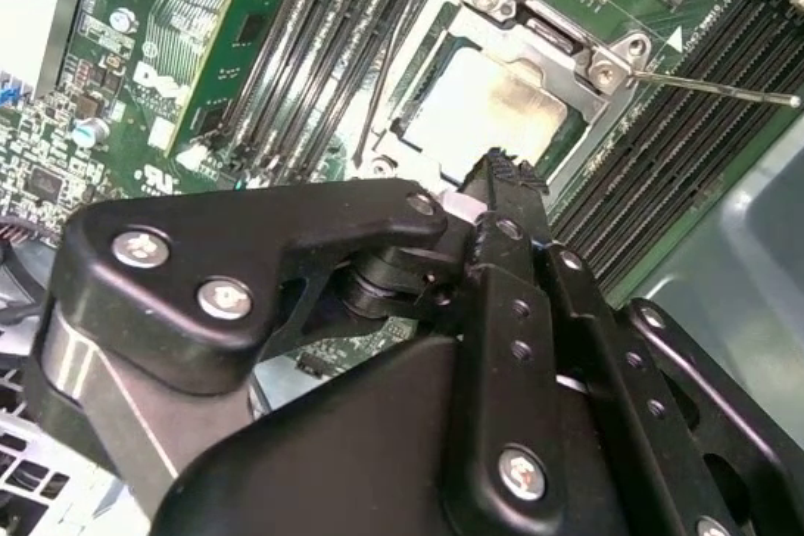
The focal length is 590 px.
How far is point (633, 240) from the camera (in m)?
0.225
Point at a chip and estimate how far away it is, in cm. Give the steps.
Location: (43, 183)
Endpoints: (28, 177), (59, 192)
Size in the image = √((59 - 28)² + (192 - 177)²) = 34 px
Physical size ≈ 1.3 cm
Depth = focal length · physical size / size in the image = 590 · 1.3 / 34 = 22.6 cm
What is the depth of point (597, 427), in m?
0.086
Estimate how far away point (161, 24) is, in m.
0.192
